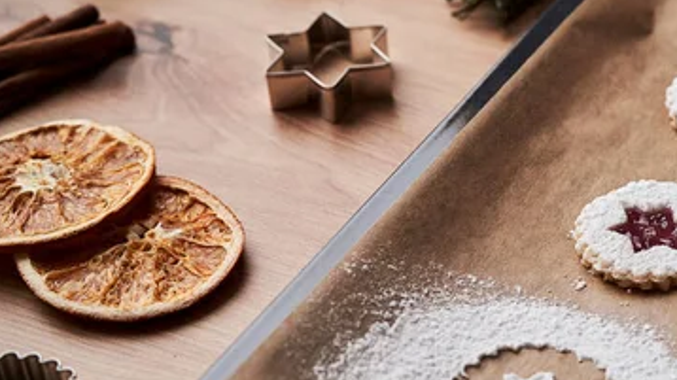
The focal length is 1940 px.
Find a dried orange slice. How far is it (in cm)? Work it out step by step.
Pixel: (140, 256)
Opposite edges: (33, 292), (239, 224)
Size in pixels = √((239 − 33)² + (292 − 224)²) = 217 px
Physical size ≈ 6.7 cm
Distance from the camera = focal length × physical size ÷ size in pixels = 1940 × 6.7 ÷ 217 = 59.9 cm
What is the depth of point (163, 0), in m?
0.729
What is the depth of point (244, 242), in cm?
61.1
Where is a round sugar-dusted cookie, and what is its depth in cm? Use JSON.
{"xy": [653, 235], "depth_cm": 60.8}
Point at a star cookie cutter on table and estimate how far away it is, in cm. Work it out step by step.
Pixel: (329, 67)
Opposite edges: (265, 76), (388, 57)
Size in pixels = √((388 − 265)² + (76 − 57)²) = 124 px
Physical size ≈ 4.4 cm
Distance from the camera = focal length × physical size ÷ size in pixels = 1940 × 4.4 ÷ 124 = 68.8 cm
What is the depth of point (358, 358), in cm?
56.3
